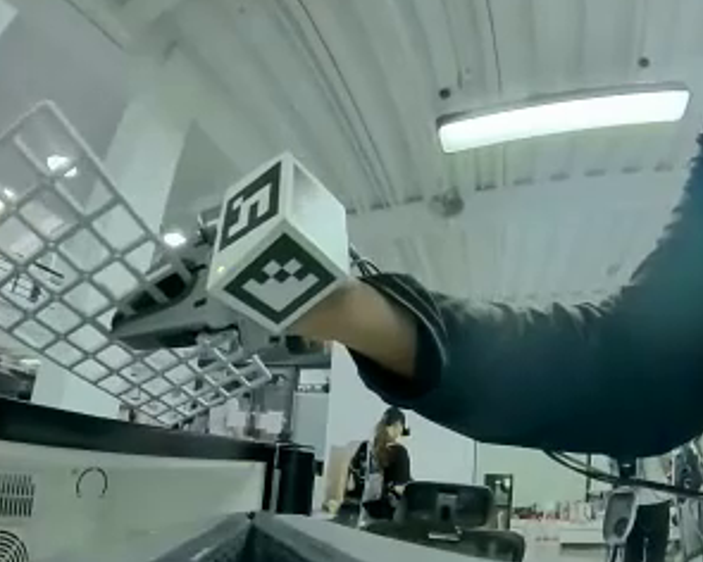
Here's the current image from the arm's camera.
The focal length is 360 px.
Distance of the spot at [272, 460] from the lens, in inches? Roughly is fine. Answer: 14 in
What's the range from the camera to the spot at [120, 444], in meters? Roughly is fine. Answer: 0.18 m
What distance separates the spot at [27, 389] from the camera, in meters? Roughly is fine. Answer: 0.99 m
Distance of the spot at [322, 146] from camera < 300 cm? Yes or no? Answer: yes
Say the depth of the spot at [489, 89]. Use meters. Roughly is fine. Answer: 1.82 m
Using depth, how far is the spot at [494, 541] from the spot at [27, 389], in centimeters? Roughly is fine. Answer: 177 cm
